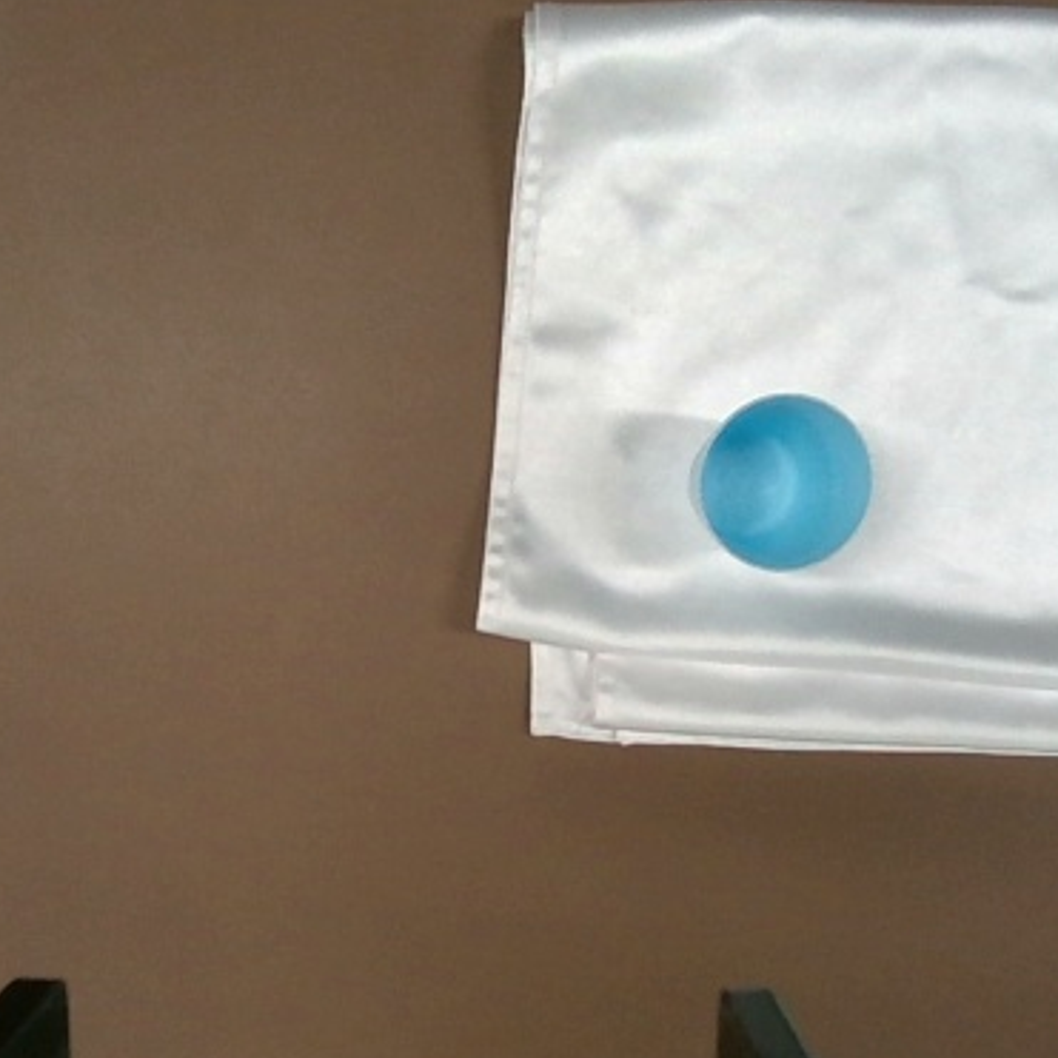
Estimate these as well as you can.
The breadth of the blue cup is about 0.076m.
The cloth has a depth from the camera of 0.538m.
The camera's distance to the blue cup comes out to 0.481m.
